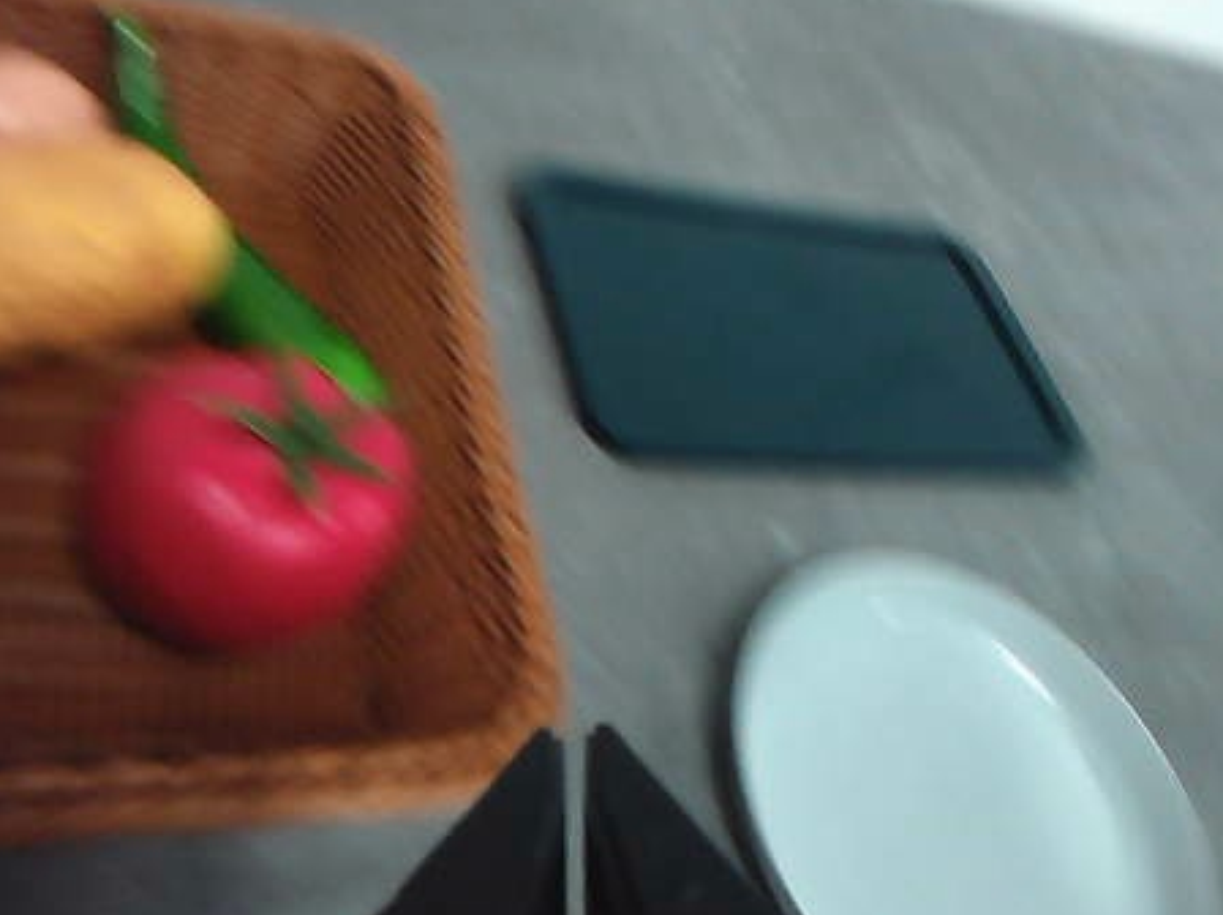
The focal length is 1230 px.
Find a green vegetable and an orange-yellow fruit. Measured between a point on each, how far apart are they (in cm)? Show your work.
Green vegetable: at (243, 287), depth ≈ 39.3 cm
Orange-yellow fruit: at (53, 249), depth ≈ 33.8 cm
Gap in the image plane ≈ 3.7 cm
Depth gap = 39.3 − 33.8 = 5.5 cm
Total distance = √(gap in the image plane² + depth gap²) = √(3.7² + 5.5²) = 6.6 cm
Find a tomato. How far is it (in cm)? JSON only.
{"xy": [243, 499], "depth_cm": 29.7}
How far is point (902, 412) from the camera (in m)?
0.551
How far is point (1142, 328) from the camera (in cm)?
69.7
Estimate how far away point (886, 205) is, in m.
0.665
